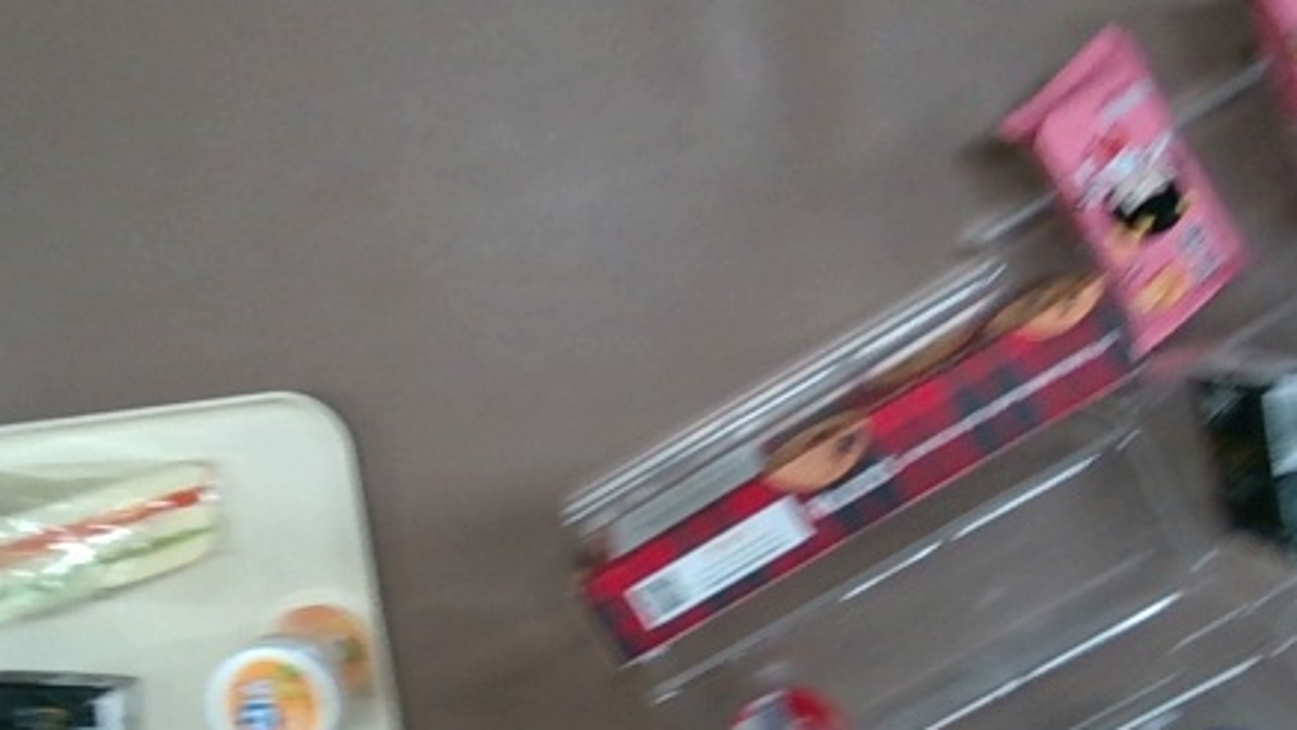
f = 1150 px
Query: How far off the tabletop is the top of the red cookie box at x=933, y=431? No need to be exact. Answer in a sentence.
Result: Measured up from the tabletop, the highest point of the red cookie box at x=933, y=431 is at 11 cm.
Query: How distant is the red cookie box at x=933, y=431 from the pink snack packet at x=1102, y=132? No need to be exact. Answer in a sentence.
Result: In the real scene, the pink snack packet at x=1102, y=132 and the red cookie box at x=933, y=431 are separated by 15 cm, point to point.
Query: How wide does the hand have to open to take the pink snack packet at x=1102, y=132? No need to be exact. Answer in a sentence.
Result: The physical width of the pink snack packet at x=1102, y=132 comes out to 5 cm.
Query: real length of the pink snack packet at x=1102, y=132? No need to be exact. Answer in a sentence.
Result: The length of the pink snack packet at x=1102, y=132 is about 11 cm.
